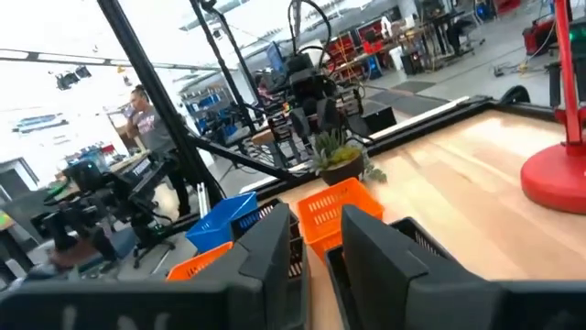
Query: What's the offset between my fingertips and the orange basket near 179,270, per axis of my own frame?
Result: 7.7 inches to the left / 10.8 inches down / 11.6 inches forward
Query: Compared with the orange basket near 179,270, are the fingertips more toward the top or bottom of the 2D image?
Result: top
